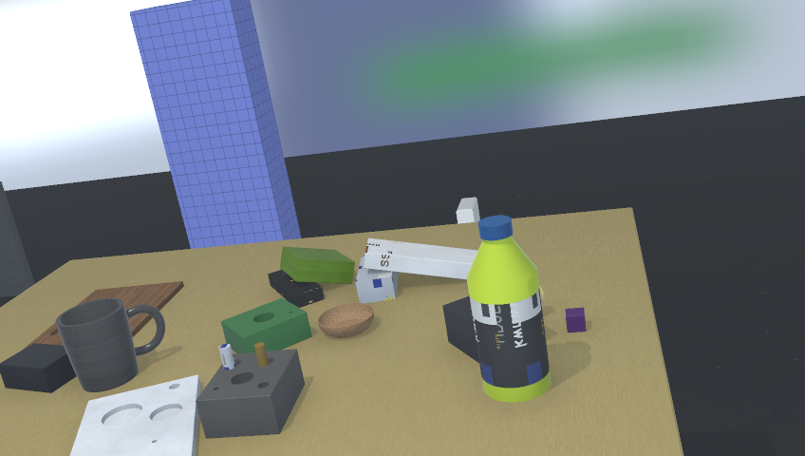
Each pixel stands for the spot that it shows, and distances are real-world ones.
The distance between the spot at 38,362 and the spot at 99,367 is 9 cm.
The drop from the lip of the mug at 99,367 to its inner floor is 8 cm.
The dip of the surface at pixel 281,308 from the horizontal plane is 0 degrees.
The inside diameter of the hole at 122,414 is 4 cm.
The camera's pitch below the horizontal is 18 degrees.
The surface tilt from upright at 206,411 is 0 degrees.
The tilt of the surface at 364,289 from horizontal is 90 degrees.
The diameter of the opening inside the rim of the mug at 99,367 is 7 cm.
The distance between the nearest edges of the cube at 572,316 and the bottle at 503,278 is 8 cm.
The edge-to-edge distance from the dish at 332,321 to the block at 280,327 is 1 cm.
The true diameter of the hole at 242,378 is 2 cm.
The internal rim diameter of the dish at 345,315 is 6 cm.
